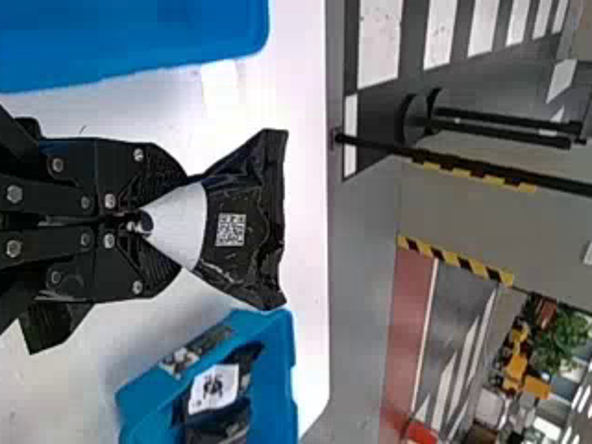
Is the spot at 356,285 set back farther from the camera than the spot at 124,34? Yes or no? Answer: Yes
Measured from the camera, is the spot at 67,424 farther than the spot at 411,398? Yes or no? Answer: No
Is the spot at 308,56 farther from the camera than the spot at 574,404, or is it the other way around? Answer: That would be the spot at 574,404.
Tell me how far into the scene the spot at 324,370 sits, measured from the camera. [cm] Answer: I'd say 82.7 cm.
Could you tell me how far apart the spot at 574,404 and the spot at 324,370 really are? [cm] Answer: ~1003.9 cm
how far away is the spot at 67,424 from the spot at 411,398
[cm] Answer: That's roughly 466.7 cm.
